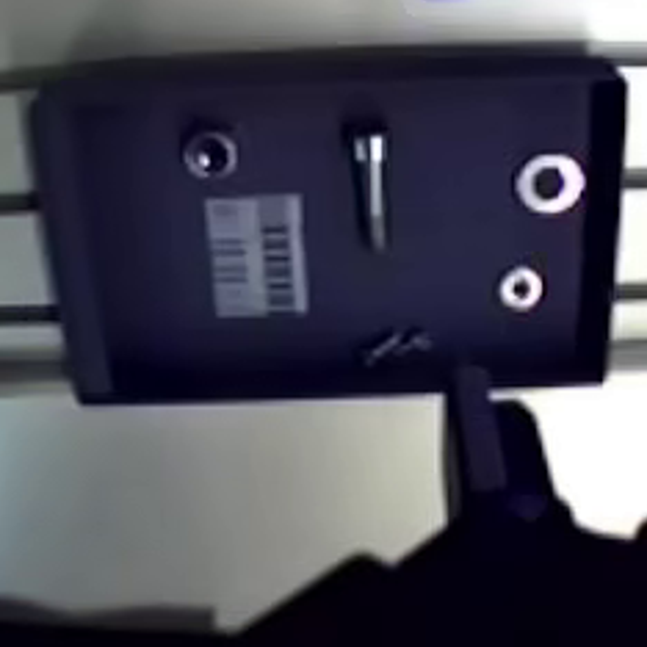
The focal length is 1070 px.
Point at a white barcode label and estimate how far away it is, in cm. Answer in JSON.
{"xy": [255, 225], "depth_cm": 40.1}
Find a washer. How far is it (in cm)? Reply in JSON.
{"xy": [551, 161], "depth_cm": 39.0}
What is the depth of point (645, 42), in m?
0.380
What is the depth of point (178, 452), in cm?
44.3
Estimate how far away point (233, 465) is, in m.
0.447
